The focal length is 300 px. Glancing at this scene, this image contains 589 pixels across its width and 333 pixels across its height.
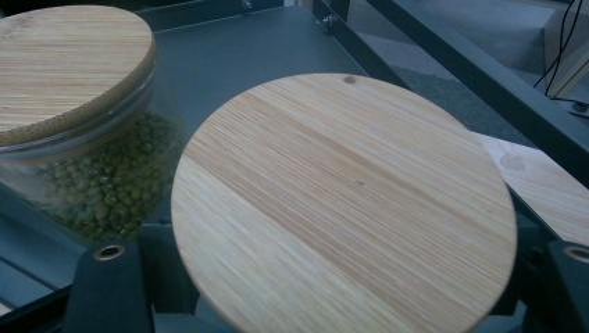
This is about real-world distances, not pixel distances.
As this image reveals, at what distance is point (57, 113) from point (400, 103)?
0.094 meters

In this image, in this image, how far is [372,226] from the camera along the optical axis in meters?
0.066

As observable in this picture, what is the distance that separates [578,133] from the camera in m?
0.115

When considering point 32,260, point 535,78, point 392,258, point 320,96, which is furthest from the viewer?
point 535,78

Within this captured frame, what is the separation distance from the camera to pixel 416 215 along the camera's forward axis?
6.7 centimetres

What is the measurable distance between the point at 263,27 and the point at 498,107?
0.660 ft

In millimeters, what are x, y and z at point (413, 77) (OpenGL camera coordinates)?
(544, 410, -1374)

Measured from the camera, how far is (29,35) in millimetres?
103

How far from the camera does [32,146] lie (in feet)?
0.255

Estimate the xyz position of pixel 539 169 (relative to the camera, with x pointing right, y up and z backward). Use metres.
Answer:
(0.261, -0.004, -0.318)

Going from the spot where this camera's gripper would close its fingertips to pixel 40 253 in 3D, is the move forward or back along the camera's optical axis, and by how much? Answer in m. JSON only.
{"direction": "forward", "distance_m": 0.031}

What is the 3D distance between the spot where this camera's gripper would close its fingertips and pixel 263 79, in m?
0.134

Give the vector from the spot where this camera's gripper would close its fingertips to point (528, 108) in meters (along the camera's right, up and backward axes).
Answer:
(0.089, 0.031, -0.012)

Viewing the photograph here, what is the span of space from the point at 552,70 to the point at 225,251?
1721 millimetres

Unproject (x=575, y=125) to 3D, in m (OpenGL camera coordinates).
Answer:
(0.111, 0.016, -0.119)

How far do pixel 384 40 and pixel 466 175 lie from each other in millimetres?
1662

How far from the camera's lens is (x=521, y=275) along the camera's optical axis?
0.073 metres

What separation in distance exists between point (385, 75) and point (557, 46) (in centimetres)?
166.5

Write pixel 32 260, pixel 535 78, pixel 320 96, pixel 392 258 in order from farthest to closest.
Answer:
pixel 535 78 → pixel 32 260 → pixel 320 96 → pixel 392 258

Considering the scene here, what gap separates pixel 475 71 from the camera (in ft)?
0.469

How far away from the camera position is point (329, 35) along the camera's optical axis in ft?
0.832

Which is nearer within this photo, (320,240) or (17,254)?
(320,240)

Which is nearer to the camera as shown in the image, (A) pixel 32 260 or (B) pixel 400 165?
(B) pixel 400 165

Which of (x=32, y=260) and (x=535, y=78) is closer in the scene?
(x=32, y=260)

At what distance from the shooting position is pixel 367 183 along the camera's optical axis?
72 millimetres

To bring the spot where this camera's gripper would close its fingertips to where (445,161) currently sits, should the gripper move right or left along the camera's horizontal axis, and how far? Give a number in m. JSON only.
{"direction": "right", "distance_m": 0.029}

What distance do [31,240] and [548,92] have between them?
1.738m
